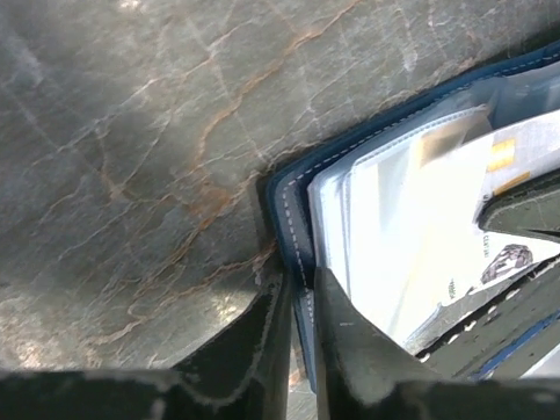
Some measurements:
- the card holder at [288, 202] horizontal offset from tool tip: 0.003 meters left
